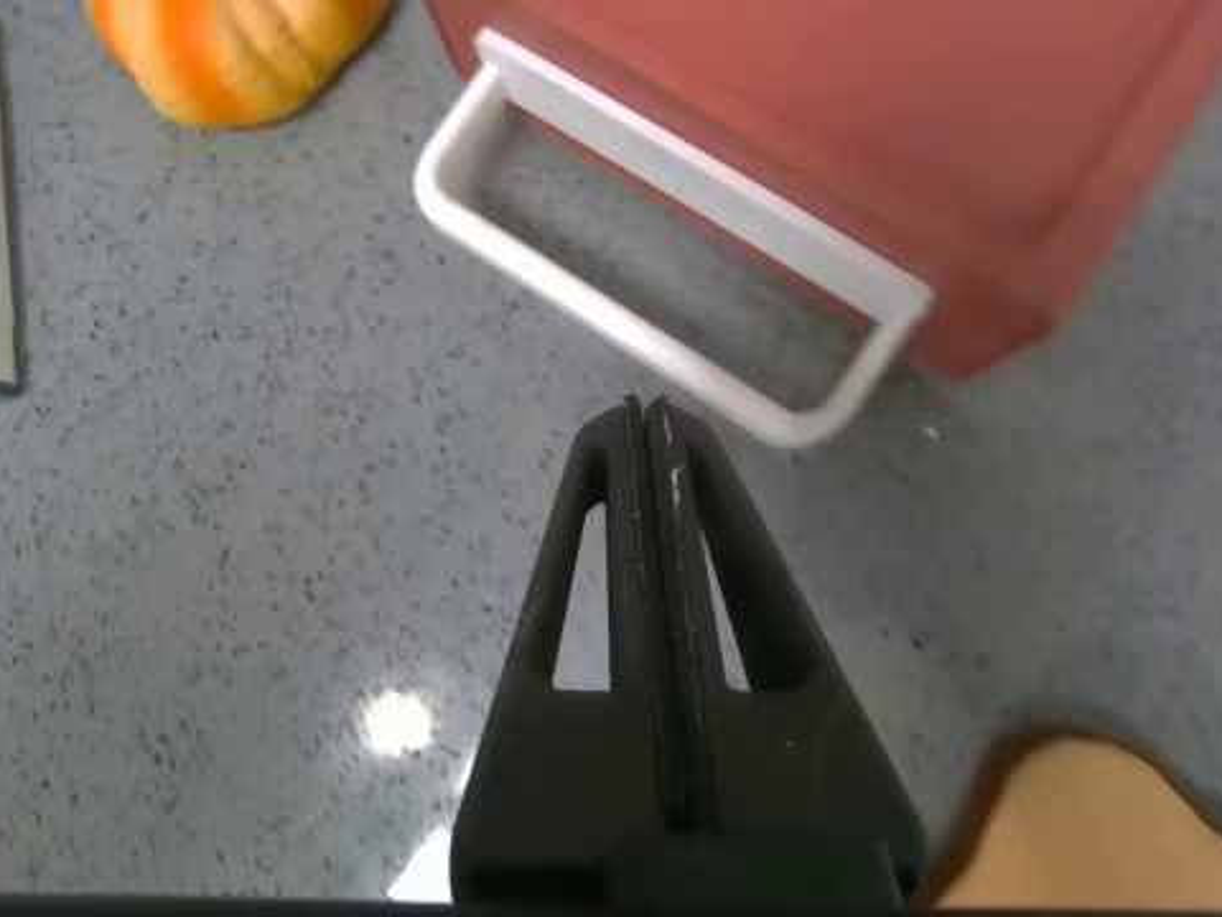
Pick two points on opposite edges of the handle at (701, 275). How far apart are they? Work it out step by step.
True size ≈ 14.8 cm
Edge pixels: (445, 118), (875, 381)
Size in pixels = √((875 − 445)² + (381 − 118)²) = 504 px
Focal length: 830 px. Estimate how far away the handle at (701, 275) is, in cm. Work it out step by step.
Distance = focal length × true size ÷ size in pixels = 830 × 14.8 ÷ 504 = 24.4 cm
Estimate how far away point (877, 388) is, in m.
0.27
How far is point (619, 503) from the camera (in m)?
0.10
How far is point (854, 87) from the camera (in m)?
0.21
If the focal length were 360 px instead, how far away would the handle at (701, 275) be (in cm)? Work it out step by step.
Distance = focal length × true size ÷ size in pixels = 360 × 14.8 ÷ 504 = 10.6 cm
